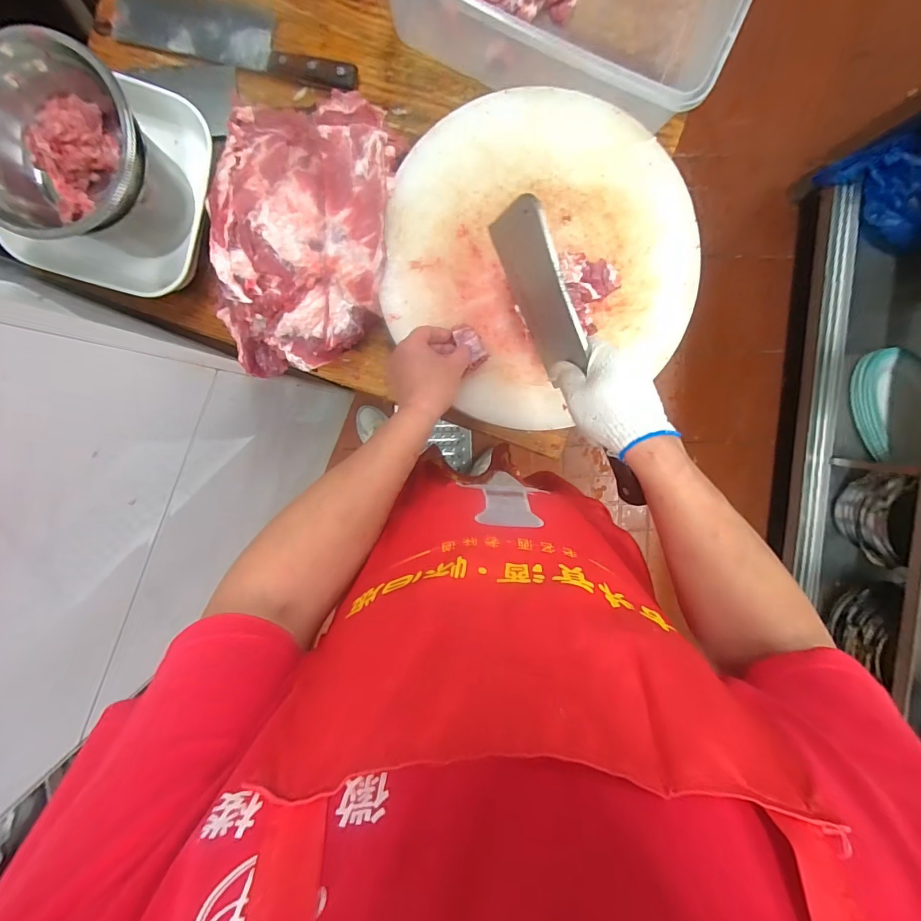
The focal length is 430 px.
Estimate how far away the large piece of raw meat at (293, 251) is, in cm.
53.7
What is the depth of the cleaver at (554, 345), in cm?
47.5
